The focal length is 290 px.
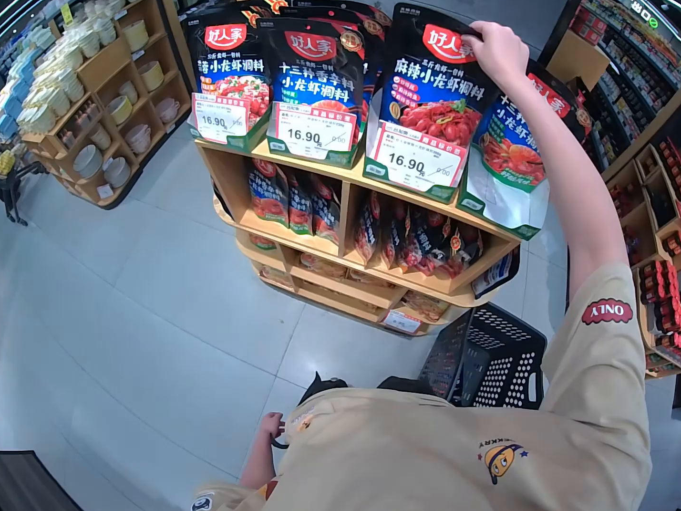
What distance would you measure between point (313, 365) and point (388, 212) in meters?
0.97

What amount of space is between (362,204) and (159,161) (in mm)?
1999

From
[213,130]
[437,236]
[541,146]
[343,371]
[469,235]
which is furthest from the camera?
[343,371]

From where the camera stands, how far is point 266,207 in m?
0.84

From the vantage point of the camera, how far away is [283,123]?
0.48 m

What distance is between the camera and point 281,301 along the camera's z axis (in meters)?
1.48

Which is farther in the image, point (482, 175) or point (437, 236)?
point (437, 236)

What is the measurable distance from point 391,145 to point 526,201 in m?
0.32

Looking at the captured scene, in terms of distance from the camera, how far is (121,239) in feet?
5.43

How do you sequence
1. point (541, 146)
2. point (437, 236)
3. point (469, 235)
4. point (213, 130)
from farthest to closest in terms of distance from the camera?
1. point (437, 236)
2. point (469, 235)
3. point (213, 130)
4. point (541, 146)

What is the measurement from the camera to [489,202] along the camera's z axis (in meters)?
0.51

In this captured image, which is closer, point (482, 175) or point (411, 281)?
point (482, 175)

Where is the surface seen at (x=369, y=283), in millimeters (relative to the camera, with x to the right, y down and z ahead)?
(113, 107, 1130)

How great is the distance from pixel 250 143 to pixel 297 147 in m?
0.10

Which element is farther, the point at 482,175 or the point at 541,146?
the point at 482,175

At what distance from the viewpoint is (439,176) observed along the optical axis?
0.47 m

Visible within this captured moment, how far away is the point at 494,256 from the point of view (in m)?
0.59

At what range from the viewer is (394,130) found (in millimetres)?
437

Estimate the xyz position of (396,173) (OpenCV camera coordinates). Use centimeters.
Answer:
(9.5, -14.3, 48.6)

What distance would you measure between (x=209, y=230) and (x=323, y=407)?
1285 mm

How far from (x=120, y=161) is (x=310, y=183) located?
2029mm

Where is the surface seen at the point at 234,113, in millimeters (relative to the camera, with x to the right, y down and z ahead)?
(-200, -270, 482)

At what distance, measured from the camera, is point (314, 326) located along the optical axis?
1.47 meters
